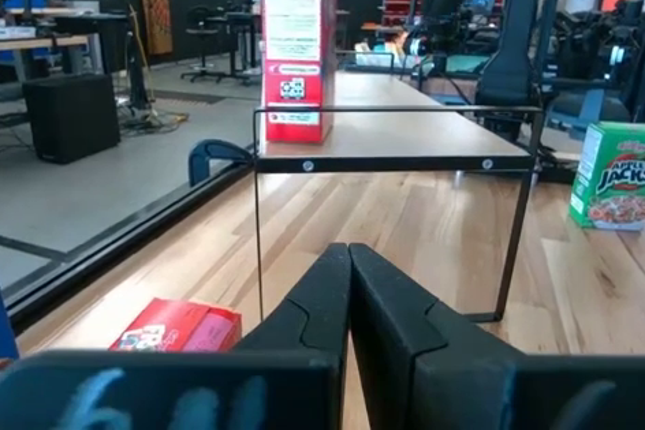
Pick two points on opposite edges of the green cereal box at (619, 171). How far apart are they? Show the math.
Real size ≈ 12.9 cm
Edges: (605, 229), (632, 123)
Size in pixels = sqrt((632 - 605)^2 + (229 - 123)^2) = 109 px
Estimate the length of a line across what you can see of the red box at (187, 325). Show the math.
Real size ≈ 4.4 cm
Edges: (129, 324), (240, 327)
Size in pixels = sqrt((240 - 129)^2 + (327 - 324)^2) = 111 px
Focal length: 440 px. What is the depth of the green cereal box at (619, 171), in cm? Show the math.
Depth = focal length * real size / size in pixels = 440 * 12.9 / 109 = 52.1 cm
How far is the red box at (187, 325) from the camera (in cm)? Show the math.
Depth = focal length * real size / size in pixels = 440 * 4.4 / 111 = 17.4 cm
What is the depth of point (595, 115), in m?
2.622
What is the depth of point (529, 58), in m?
0.632
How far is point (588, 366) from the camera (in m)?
0.035
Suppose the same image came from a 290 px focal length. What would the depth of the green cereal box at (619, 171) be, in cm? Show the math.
Depth = focal length * real size / size in pixels = 290 * 12.9 / 109 = 34.3 cm
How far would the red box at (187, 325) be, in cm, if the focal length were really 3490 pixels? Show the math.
Depth = focal length * real size / size in pixels = 3490 * 4.4 / 111 = 138.3 cm
